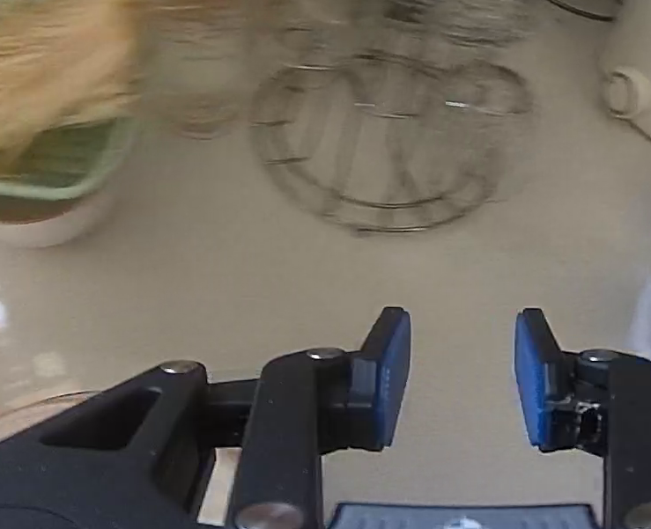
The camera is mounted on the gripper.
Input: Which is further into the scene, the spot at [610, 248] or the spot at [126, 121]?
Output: the spot at [610, 248]
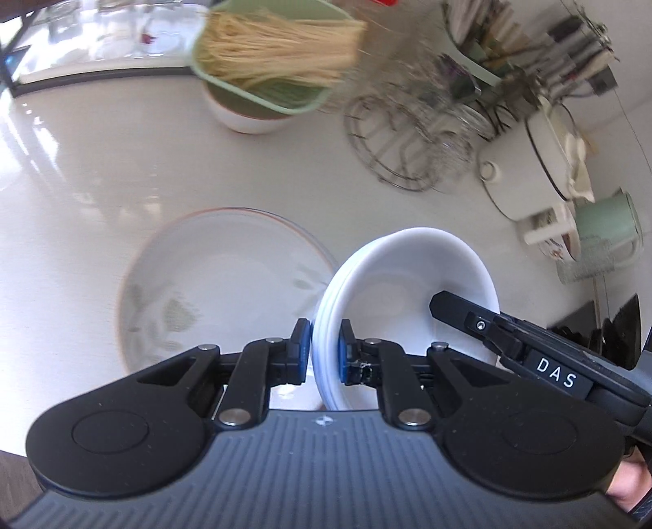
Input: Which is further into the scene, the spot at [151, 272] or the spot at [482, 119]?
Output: the spot at [482, 119]
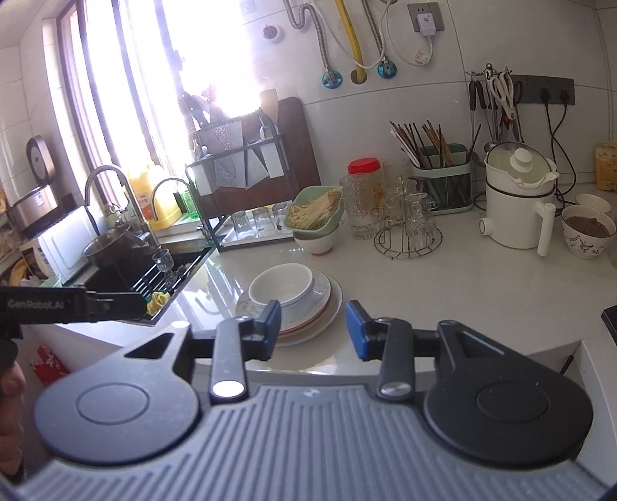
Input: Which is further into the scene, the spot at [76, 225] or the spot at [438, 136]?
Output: the spot at [76, 225]
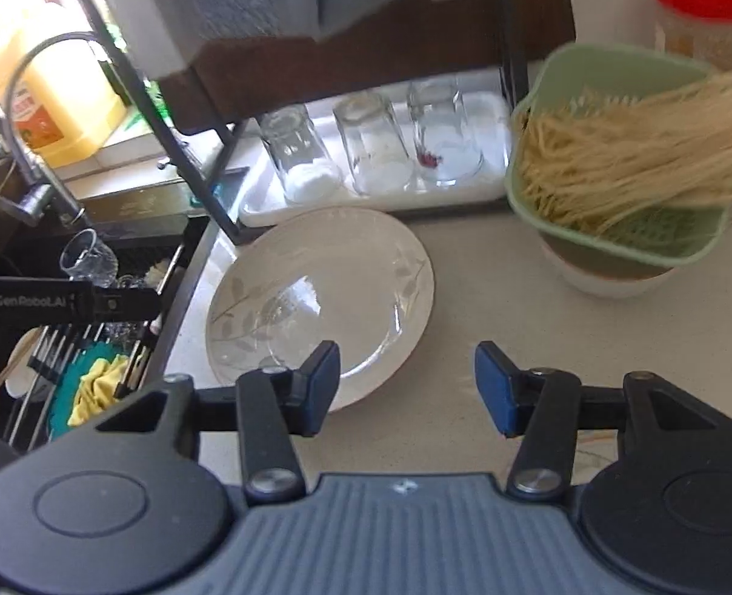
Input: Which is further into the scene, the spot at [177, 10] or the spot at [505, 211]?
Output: the spot at [505, 211]
